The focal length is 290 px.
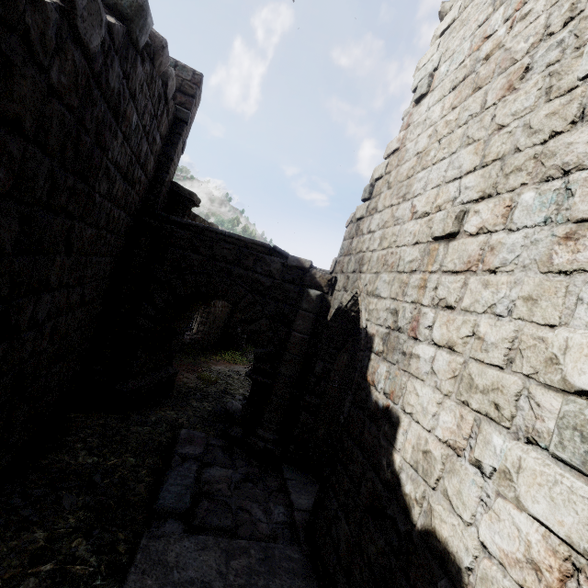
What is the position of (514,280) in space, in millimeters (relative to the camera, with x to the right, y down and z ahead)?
(1891, -114, 2516)

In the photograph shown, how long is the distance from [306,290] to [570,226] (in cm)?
484

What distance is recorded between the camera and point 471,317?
2.83 metres

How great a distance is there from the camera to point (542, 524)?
181 centimetres

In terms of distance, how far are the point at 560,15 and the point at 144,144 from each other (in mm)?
6114

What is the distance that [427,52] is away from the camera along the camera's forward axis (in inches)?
224

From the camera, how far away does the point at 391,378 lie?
3730 mm

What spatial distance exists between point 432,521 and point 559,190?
9.79 ft

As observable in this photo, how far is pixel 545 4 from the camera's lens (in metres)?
3.17

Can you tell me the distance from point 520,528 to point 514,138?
3.41 meters

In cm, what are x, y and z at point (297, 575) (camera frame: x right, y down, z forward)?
(4, 375, 392)

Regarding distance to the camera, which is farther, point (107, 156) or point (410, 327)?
point (107, 156)

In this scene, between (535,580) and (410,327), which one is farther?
(410,327)

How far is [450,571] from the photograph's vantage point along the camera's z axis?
7.49 ft

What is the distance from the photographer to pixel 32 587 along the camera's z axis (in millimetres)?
3008

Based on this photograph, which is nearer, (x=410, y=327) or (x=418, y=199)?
(x=410, y=327)

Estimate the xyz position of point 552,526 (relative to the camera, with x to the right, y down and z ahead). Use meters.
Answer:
(1.53, 1.38, 1.74)

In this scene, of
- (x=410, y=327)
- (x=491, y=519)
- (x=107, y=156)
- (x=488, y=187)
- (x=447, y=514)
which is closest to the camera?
(x=491, y=519)

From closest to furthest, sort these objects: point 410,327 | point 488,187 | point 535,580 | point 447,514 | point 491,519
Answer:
1. point 535,580
2. point 491,519
3. point 447,514
4. point 488,187
5. point 410,327

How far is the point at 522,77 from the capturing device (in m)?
3.16

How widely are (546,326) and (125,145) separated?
572cm

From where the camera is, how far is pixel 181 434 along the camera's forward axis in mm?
6312

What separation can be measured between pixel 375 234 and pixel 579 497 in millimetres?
4509
